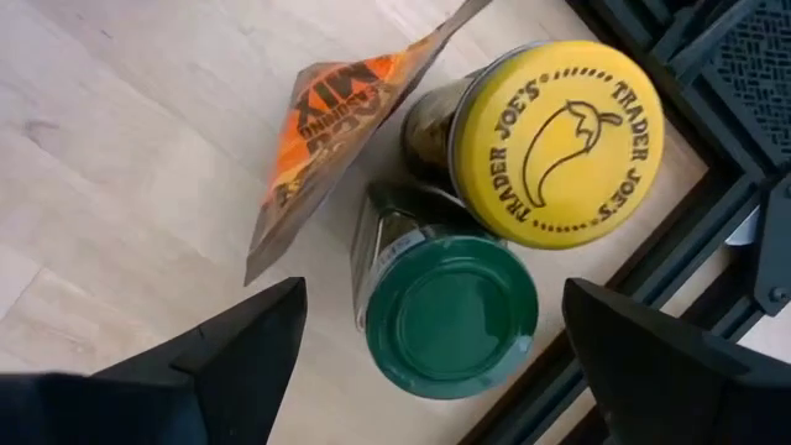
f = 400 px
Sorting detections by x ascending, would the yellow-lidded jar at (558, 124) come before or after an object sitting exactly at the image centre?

after

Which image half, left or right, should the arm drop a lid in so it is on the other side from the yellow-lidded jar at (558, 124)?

left

